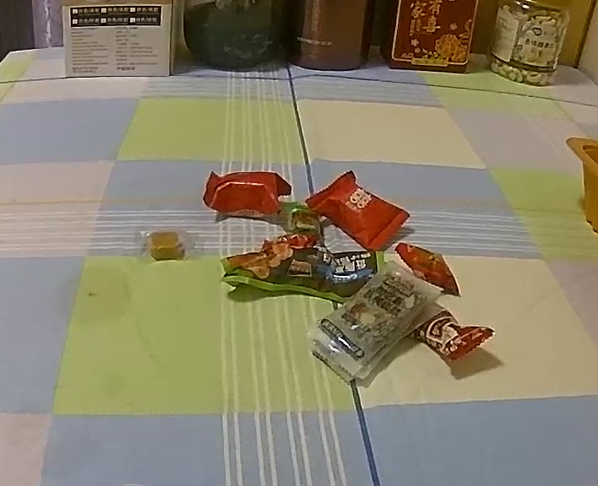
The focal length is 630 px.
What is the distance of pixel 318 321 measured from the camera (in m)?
0.378

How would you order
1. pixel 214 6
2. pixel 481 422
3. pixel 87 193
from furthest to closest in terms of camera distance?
pixel 214 6 → pixel 87 193 → pixel 481 422

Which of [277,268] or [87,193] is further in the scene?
[87,193]

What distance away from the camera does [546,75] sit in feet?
2.645

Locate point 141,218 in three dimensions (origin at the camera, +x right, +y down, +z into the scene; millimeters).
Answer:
(-124, -22, 488)

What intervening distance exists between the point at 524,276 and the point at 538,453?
0.169 metres

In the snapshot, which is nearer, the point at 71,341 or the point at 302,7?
the point at 71,341

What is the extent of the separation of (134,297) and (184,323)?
4.3 centimetres

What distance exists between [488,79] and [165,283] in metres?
0.569

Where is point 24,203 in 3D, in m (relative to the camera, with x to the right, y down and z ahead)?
(-0.231, -0.039, 0.499)

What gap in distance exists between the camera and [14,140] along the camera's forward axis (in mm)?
592

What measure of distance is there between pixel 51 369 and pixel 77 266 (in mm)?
101

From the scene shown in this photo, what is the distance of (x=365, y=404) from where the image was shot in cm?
34.9

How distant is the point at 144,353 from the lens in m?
0.371

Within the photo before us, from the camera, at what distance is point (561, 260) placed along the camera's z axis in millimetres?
477

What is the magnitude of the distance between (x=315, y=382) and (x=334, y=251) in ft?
0.435

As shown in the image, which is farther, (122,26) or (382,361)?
(122,26)

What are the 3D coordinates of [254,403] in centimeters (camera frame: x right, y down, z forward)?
(-2.6, 8.9, 34.5)

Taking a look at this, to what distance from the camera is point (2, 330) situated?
14.85 inches

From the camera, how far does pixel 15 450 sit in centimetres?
30.3

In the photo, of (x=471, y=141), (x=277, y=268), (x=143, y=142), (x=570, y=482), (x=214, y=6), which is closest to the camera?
(x=570, y=482)

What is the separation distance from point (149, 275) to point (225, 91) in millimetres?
340

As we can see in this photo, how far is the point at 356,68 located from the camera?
2.603ft
